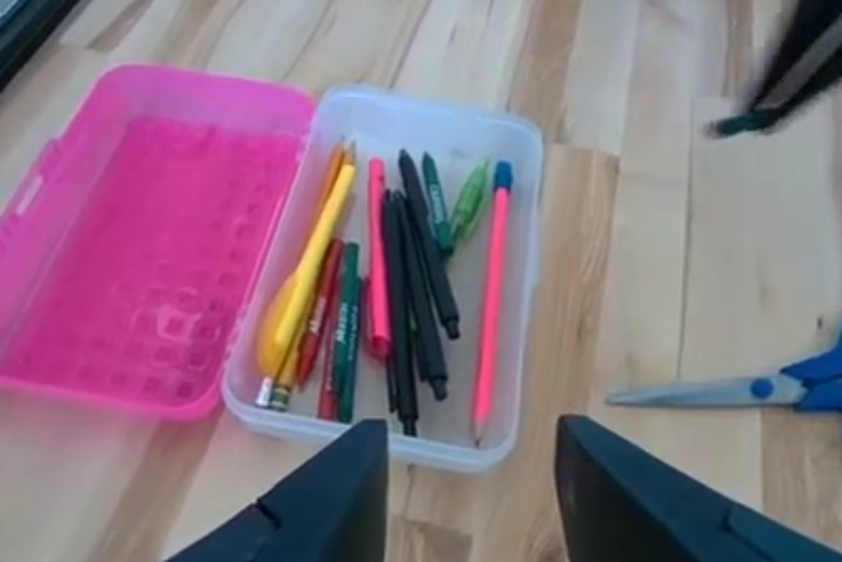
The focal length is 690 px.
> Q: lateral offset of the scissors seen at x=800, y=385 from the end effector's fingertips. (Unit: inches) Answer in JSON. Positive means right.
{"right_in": 7.4}
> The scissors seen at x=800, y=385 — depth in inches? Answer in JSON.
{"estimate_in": 13.8}
